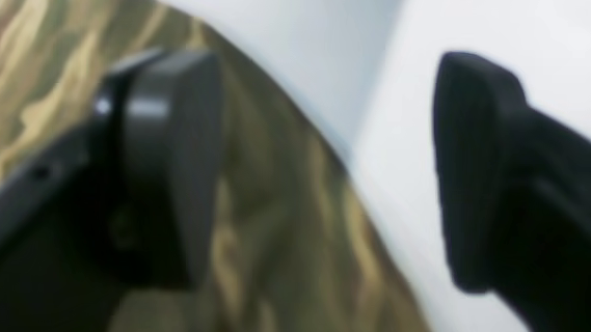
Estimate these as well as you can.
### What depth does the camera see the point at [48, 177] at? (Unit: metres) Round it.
0.08 m from the camera.

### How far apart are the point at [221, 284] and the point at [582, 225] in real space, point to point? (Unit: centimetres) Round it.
roughly 19 cm

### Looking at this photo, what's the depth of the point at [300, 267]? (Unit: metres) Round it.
Roughly 0.22 m from the viewpoint.

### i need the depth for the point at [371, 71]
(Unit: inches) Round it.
Roughly 9 in.

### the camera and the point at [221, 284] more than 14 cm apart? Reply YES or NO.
YES.

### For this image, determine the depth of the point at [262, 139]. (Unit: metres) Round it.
I'd estimate 0.25 m.

